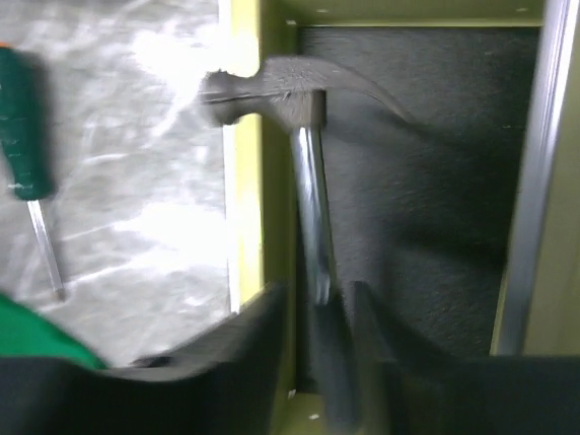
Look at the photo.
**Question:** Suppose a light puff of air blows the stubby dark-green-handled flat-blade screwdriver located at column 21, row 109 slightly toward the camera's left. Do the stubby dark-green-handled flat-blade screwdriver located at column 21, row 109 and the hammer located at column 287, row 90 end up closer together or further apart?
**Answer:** further apart

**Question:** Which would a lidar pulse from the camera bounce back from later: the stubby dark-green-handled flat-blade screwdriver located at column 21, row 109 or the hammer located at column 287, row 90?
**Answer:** the stubby dark-green-handled flat-blade screwdriver

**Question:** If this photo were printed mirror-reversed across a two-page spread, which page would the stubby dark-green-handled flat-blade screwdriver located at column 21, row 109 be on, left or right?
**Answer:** right

